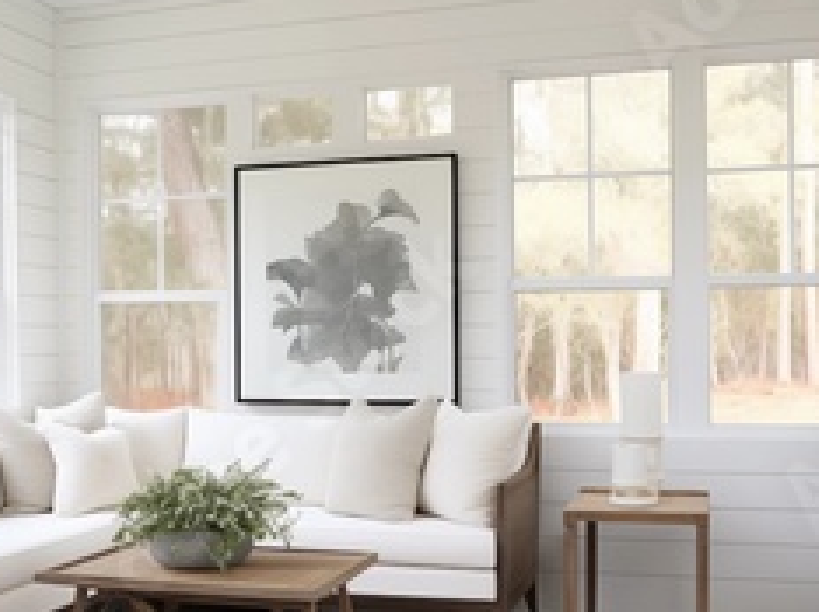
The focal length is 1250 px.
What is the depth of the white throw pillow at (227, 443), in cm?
566.8
